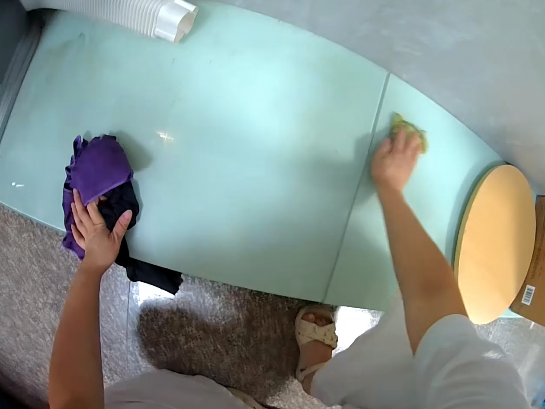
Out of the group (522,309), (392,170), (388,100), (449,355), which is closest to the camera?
(449,355)

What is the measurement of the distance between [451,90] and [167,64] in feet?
1.836

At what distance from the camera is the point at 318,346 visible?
503 millimetres

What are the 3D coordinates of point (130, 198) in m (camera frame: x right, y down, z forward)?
(-0.233, -0.014, 0.391)

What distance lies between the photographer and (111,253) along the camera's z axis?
344 mm

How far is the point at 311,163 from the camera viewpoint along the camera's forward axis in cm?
46.2

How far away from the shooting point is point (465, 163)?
20.46 inches

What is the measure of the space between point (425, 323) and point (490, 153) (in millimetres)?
575

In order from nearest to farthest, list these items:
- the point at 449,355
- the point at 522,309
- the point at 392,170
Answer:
the point at 449,355 < the point at 392,170 < the point at 522,309

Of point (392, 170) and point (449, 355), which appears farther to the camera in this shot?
point (392, 170)

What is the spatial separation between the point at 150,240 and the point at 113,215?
0.086 meters

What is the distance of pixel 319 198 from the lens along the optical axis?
46.7 centimetres

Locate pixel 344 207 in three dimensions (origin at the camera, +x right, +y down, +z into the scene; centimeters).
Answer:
(13.0, 0.4, 47.3)

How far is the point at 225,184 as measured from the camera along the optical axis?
0.445 meters

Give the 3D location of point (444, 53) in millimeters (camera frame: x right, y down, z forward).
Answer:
(282, -277, 339)

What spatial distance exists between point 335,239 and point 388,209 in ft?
0.387

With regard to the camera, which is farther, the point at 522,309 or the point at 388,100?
the point at 522,309

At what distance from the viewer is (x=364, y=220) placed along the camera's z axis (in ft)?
1.560

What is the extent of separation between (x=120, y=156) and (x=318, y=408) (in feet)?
2.515

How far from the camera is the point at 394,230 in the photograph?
14.79 inches

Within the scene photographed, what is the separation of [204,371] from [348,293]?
0.386 metres

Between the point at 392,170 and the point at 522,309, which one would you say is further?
the point at 522,309

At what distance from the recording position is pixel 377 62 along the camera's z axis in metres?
0.459
